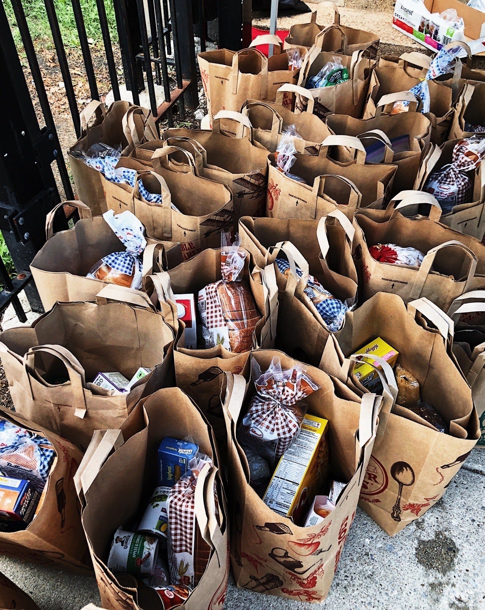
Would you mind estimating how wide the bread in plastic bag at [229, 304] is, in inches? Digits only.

4.5

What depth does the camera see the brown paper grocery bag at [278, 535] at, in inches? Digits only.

43.4

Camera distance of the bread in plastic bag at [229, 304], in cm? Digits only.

138.4

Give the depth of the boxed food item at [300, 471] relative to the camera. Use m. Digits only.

1.205

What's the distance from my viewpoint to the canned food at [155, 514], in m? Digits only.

1.197

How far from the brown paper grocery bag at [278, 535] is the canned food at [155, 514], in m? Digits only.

0.223

